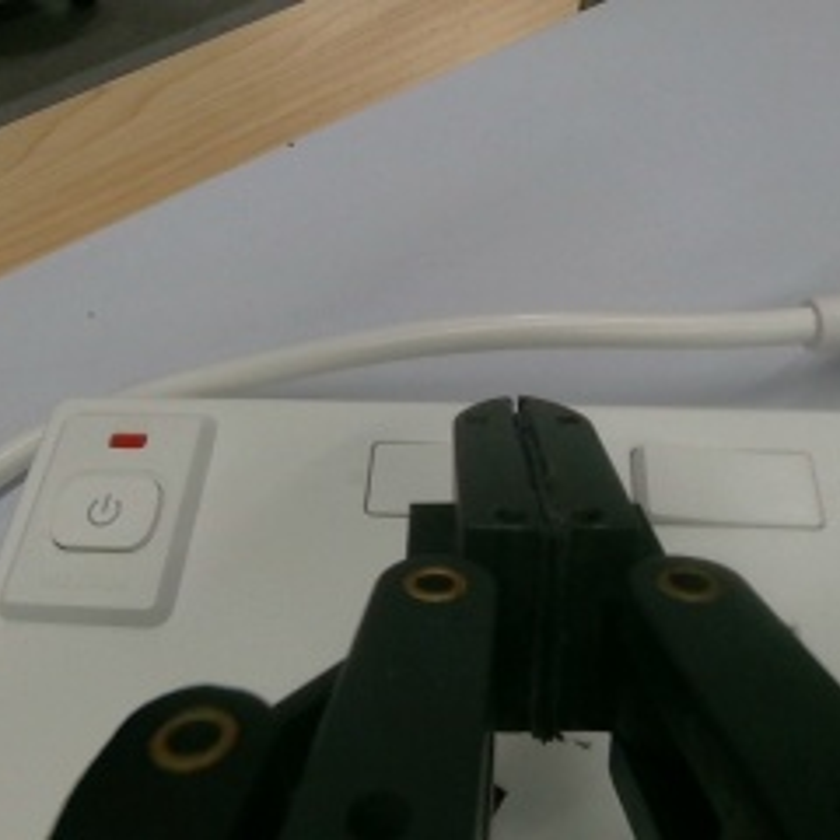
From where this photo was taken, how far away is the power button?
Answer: 5.0 in.
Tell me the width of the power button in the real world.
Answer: 0.7 in.
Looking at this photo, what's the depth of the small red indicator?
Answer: 5.3 in.
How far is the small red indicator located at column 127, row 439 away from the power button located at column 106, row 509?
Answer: 0.5 in.
